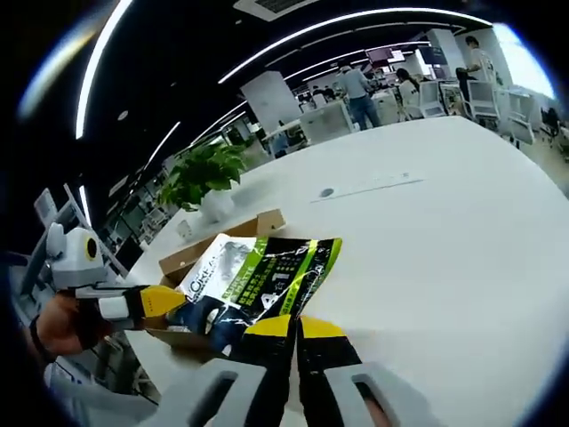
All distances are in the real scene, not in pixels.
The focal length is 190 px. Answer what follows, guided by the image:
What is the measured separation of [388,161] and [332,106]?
1.336 metres

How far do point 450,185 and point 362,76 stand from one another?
262.5 centimetres

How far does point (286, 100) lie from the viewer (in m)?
4.627

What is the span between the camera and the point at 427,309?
16.9 centimetres

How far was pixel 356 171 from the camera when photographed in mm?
517

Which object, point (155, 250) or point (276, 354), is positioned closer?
point (276, 354)

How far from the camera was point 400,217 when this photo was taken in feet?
0.995

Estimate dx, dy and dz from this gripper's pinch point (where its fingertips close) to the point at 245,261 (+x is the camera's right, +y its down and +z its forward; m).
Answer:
(-0.057, -0.025, 0.046)

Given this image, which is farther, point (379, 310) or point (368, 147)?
point (368, 147)

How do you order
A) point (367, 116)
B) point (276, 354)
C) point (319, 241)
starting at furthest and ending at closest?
point (367, 116), point (319, 241), point (276, 354)

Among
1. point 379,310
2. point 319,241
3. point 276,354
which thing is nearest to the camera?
point 276,354

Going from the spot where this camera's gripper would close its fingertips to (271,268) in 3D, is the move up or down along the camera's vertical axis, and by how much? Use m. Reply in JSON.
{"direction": "up", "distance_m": 0.022}

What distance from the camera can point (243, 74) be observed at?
12.070 ft

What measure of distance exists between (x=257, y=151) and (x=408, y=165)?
17.186 ft

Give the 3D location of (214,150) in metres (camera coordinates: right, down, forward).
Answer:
(-0.303, -0.298, 0.628)

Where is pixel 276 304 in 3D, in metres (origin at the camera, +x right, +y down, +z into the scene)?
(-0.013, 0.056, 0.130)

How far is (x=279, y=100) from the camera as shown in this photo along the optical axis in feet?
15.021

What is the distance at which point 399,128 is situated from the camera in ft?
2.166

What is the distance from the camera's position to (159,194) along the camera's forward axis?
59.9cm

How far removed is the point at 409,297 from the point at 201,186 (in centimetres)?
66.4

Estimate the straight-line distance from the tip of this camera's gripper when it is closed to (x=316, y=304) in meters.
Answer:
0.142

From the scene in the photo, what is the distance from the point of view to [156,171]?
4771mm

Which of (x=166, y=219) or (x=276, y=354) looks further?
(x=166, y=219)

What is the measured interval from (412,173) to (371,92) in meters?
2.731

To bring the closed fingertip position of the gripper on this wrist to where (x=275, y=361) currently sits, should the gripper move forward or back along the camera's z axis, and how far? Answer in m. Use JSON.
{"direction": "back", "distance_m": 0.066}

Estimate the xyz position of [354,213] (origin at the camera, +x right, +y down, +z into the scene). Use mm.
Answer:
(125, -33, 377)

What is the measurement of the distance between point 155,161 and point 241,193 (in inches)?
237.79
